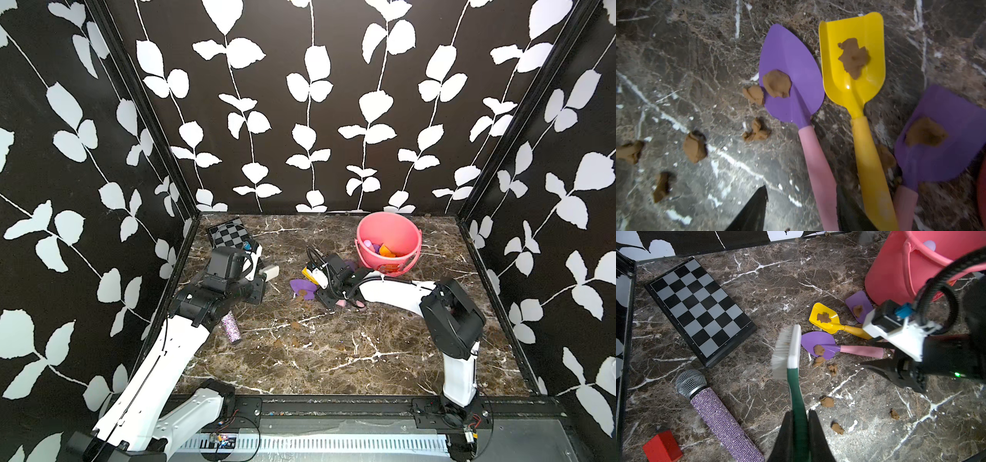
> Give me the side offset to the square purple trowel at pixel x=946, y=136, measured from the fingertips. (in cm)
14.6 right
> how far is the square purple trowel at pixel x=946, y=136 off the gripper line vertically in the hand cam
(in cm)
1.6 up
> How far does the hand have to reach forward to get level with the square purple trowel at pixel x=946, y=136? (in cm) Just the number.
4.7
